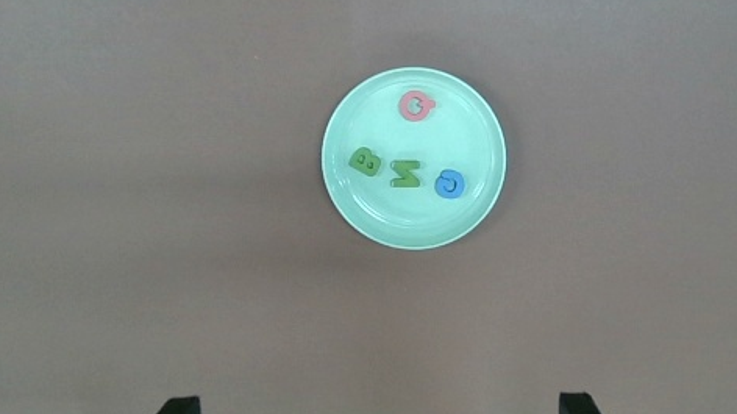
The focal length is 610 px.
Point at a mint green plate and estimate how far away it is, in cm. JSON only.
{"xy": [414, 152], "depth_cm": 66.9}
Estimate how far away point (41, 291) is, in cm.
72.3
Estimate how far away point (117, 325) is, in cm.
72.8
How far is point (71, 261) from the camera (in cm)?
71.4
